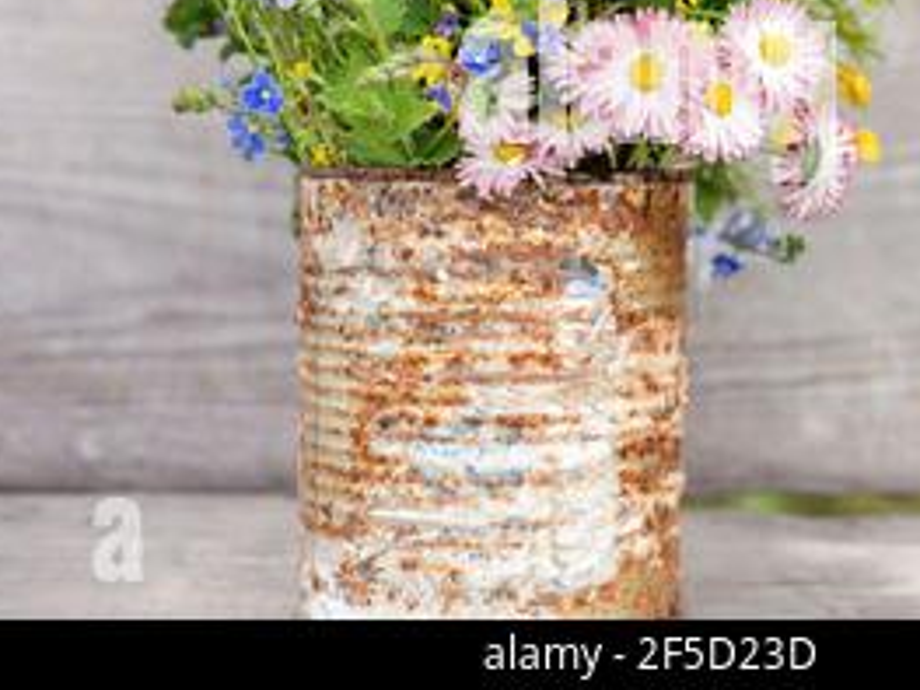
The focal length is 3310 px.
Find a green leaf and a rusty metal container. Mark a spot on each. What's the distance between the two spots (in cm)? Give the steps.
Green leaf: at (379, 110), depth ≈ 82.3 cm
Rusty metal container: at (491, 397), depth ≈ 82.6 cm
Gap in the image plane ≈ 7.7 cm
Depth gap = 82.6 - 82.3 = 0.3 cm
Distance = √(gap in the image plane² + depth gap²) = √(7.7² + 0.3²) = 7.7 cm
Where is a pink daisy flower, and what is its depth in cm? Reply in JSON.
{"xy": [638, 75], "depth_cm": 80.8}
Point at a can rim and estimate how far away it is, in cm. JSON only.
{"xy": [453, 176], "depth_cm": 82.9}
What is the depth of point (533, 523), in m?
0.83
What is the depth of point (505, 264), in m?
0.82
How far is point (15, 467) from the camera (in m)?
1.08
